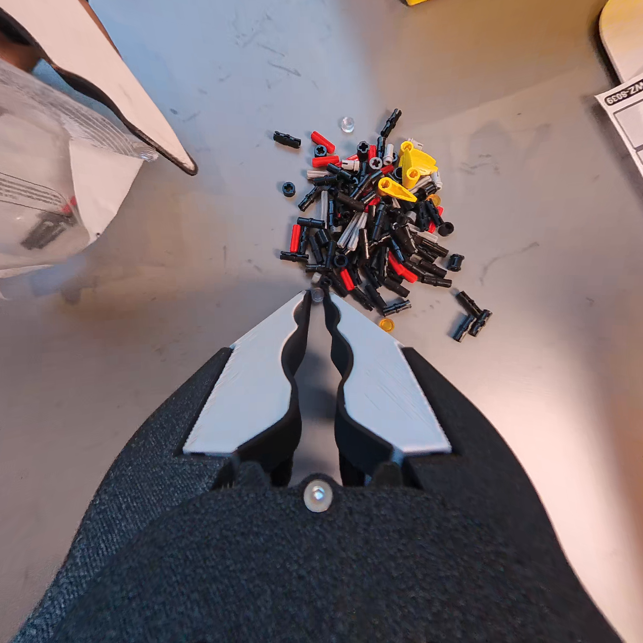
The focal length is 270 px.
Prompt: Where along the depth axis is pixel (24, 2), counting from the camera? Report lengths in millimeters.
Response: 88 mm.

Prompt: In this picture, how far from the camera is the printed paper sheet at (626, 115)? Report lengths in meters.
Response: 0.158 m.

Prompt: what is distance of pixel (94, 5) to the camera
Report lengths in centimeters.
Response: 17.1 cm.

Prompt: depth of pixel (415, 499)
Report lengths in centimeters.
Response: 5.1 cm.

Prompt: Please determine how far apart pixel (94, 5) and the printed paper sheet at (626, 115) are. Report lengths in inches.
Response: 13.1 in.

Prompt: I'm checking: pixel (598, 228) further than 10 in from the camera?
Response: No.

